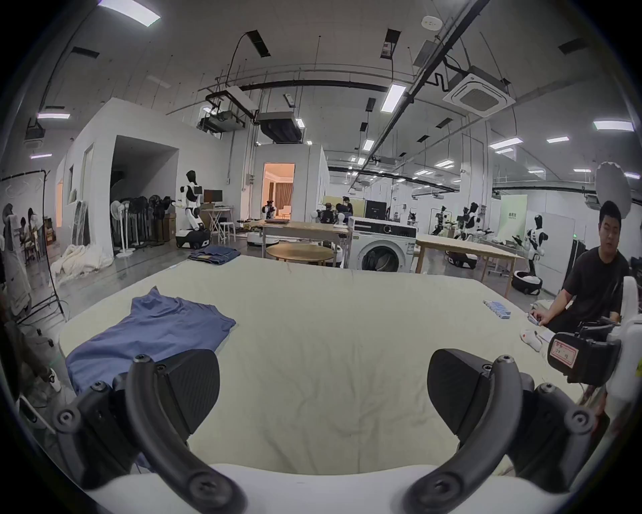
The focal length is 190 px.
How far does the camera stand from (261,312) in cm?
59.1

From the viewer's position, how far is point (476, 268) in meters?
3.727

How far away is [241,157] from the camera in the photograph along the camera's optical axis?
526.9 cm

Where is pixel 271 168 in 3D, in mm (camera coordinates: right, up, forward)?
(-1784, 3192, 6239)

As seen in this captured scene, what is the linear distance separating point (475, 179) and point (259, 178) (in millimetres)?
7626

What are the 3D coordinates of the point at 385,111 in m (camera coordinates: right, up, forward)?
(1.509, 3.418, 3.458)

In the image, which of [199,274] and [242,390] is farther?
[199,274]

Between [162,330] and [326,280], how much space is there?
73.6 cm

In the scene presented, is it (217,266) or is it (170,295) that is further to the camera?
(217,266)

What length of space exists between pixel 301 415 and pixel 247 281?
0.656 meters

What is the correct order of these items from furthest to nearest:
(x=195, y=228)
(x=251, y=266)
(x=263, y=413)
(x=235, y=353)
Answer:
(x=195, y=228) → (x=251, y=266) → (x=235, y=353) → (x=263, y=413)

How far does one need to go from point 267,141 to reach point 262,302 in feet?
22.944

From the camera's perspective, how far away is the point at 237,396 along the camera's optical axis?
0.932 ft

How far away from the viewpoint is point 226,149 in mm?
5164

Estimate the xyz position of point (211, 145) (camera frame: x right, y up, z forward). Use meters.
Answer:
(-3.344, 3.408, 4.512)

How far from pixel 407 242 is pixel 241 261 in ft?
4.424

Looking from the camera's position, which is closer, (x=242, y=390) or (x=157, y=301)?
(x=242, y=390)

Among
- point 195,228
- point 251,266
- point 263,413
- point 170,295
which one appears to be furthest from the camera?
point 195,228

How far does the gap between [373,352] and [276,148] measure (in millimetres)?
6969

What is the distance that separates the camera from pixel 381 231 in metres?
1.567

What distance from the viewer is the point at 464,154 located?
493.5 cm

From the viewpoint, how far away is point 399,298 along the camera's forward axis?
2.621ft

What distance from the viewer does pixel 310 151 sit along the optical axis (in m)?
5.871
